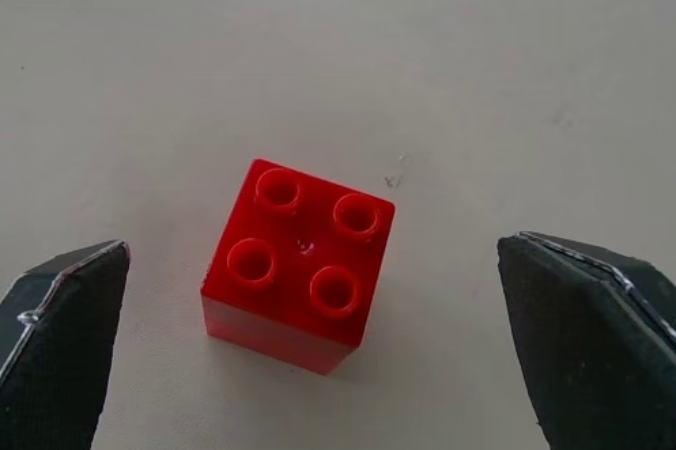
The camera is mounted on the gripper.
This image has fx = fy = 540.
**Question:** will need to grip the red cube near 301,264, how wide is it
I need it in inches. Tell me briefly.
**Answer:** The red cube near 301,264 is roughly 1.2 inches across.

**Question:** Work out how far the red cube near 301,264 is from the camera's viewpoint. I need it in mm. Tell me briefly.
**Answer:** Along the camera's viewing axis, the red cube near 301,264 is 100 millimeters out.

